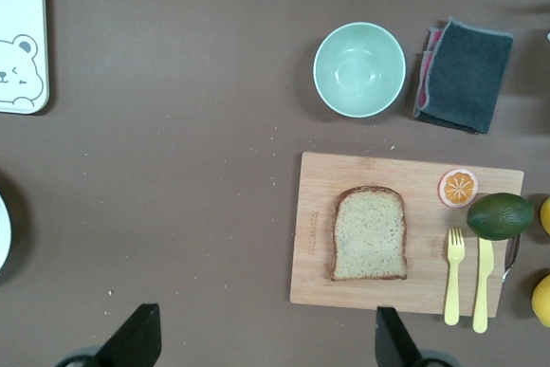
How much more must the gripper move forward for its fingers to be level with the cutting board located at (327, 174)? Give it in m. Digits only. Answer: 0.383
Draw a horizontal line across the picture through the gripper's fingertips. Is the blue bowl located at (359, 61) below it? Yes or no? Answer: No
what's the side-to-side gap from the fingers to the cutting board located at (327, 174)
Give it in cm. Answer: 6.2 to the right
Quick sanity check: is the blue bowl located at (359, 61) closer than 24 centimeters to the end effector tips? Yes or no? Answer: No
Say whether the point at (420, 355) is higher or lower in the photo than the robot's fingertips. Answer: Lower
